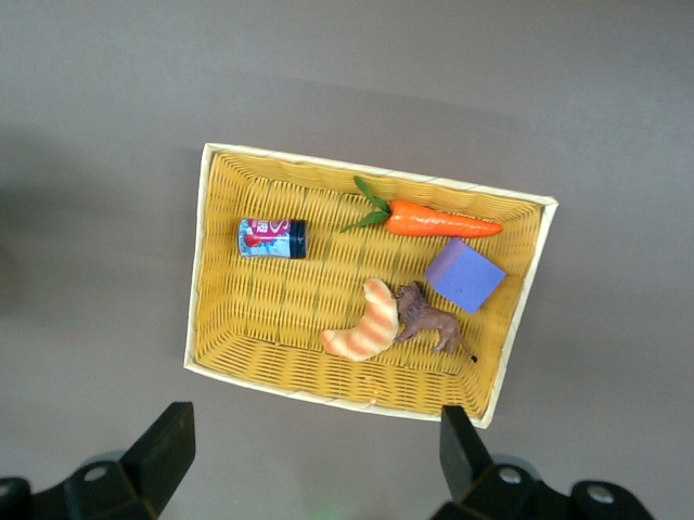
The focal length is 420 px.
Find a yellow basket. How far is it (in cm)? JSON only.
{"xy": [261, 311], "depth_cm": 56.1}
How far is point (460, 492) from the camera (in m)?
0.12
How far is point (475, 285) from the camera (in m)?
0.48
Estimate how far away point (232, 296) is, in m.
0.56
